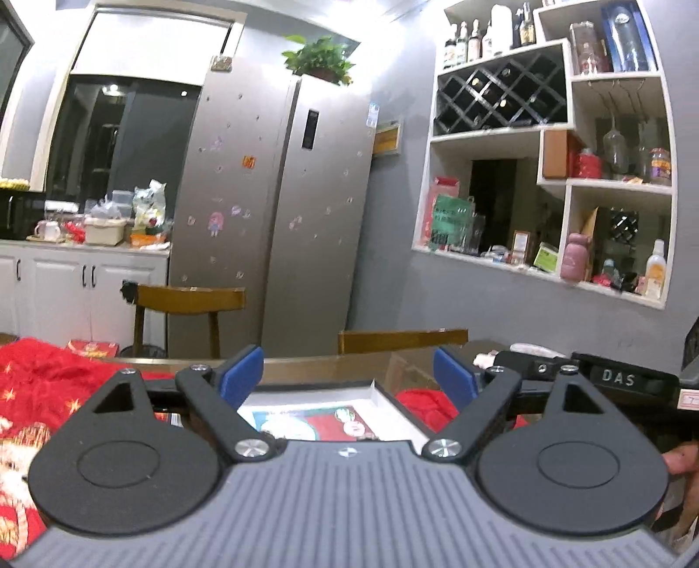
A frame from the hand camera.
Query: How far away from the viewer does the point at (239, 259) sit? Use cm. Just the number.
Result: 140.3
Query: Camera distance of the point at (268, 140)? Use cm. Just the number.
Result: 136.0
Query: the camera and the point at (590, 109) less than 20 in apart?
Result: no
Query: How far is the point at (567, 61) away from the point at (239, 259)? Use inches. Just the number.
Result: 61.4
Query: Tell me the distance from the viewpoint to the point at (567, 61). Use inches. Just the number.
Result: 30.4
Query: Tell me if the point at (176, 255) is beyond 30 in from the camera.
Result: yes
